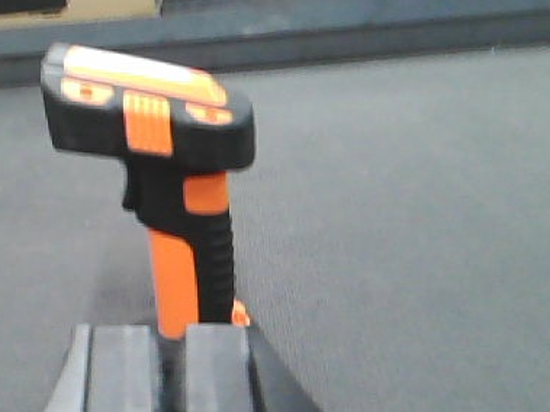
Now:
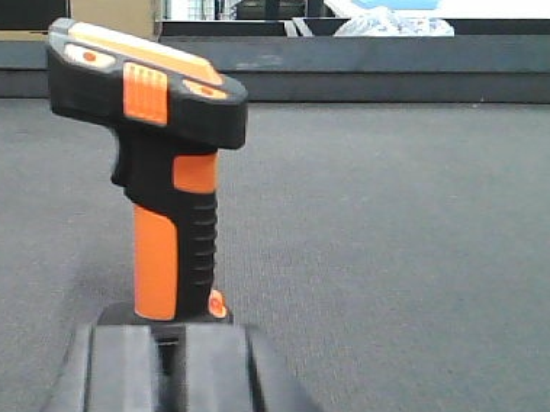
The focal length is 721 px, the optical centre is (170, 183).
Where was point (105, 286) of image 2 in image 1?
[127, 295]
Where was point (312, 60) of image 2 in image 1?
[320, 18]
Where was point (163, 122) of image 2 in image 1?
[168, 153]
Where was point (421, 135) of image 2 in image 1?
[438, 91]
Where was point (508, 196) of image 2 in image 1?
[532, 156]
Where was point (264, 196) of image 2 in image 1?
[281, 177]
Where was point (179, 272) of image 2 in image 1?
[199, 291]
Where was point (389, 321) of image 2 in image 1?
[417, 313]
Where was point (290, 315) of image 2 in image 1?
[316, 314]
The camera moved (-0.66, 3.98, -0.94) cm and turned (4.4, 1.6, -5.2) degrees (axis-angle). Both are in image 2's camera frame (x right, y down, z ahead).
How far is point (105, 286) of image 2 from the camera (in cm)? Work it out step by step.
Match in image 1: (127, 295)
Lens distortion: small
With the camera's turn undone = (127, 295) rotated by (-4.4, -1.6, 5.2) degrees = (93, 347)
Parallax in y = 347 - 286 = 61 px
Pixels from centre = 347 - 183 = 164 px
Depth = (focal length * move down - pixels from centre * move ahead) / parallax = (721 * 3.98 - 164 * (-0.94)) / 61 = (2869.58 - (-154.16)) / 61 = 3023.74 / 61 = 49.6 cm
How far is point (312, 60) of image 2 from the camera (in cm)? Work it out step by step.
Match in image 1: (320, 18)
Lens distortion: small
With the camera's turn undone = (320, 18) rotated by (-4.4, -1.6, 5.2) degrees = (309, 89)
Parallax in y = 89 - 60 = 29 px
Pixels from centre = 89 - 183 = -94 px
Depth = (focal length * move down - pixels from centre * move ahead) / parallax = (721 * 3.98 - (-94) * (-0.94)) / 29 = (2869.58 - 88.36) / 29 = 2781.22 / 29 = 95.9 cm
